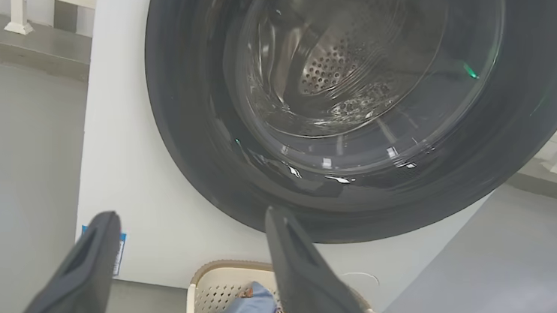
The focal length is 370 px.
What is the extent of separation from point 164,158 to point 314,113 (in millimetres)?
207

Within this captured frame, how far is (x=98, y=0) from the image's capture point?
0.33 m

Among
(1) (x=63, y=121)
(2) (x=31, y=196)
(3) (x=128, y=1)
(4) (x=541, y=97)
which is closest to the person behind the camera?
(3) (x=128, y=1)

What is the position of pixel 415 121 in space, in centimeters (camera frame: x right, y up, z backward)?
(17.6, 4.5, -53.0)

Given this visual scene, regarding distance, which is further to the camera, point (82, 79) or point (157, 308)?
point (82, 79)

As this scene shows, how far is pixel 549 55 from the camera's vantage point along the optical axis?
1.457 ft

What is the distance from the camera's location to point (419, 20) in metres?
0.46

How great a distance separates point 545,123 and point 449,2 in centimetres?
17.4

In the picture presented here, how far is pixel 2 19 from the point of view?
38.95 inches

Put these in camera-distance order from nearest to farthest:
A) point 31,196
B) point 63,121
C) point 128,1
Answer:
point 128,1
point 31,196
point 63,121

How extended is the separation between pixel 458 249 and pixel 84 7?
1218mm

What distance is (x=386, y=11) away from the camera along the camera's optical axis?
44.7 cm

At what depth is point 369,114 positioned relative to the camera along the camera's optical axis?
528mm

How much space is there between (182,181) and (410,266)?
1.403ft

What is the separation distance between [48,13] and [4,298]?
2.858ft

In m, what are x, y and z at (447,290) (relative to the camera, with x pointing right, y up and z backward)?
(0.380, -0.307, -0.935)

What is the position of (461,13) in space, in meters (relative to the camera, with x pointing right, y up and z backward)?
(0.197, 0.157, -0.447)

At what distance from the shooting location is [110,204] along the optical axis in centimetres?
46.1

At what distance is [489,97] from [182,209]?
39.6 cm

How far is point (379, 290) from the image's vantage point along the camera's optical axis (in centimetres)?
70.3

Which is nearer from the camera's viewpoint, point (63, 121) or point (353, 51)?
point (353, 51)

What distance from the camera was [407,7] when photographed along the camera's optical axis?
447 mm

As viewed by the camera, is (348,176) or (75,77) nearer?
(348,176)
